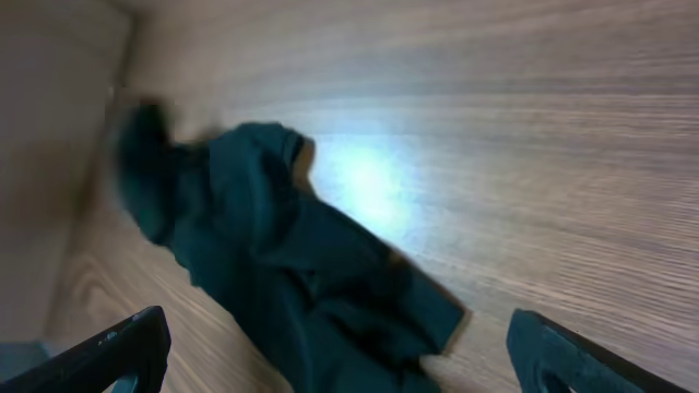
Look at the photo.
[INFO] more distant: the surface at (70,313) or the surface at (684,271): The surface at (70,313)
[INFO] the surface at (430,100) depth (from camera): 32.4 centimetres
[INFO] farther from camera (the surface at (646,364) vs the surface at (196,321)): The surface at (196,321)
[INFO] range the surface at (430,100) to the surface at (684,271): 21.3 centimetres
